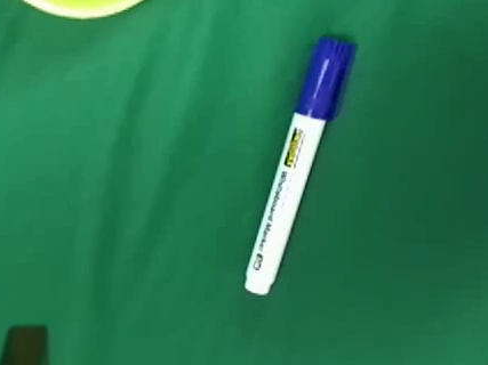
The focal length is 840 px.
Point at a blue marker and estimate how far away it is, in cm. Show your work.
Position in the image: (333, 54)
Edge pixels: (253, 292), (339, 40)
Size in pixels = sqrt((339 - 253)**2 + (292 - 40)**2) = 266 px
Actual size ~ 13.1 cm
Distance from the camera = focal length * actual size / size in pixels = 840 * 13.1 / 266 = 41.4 cm
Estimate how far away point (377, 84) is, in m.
0.404
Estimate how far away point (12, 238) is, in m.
0.454
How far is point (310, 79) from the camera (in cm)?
39.6
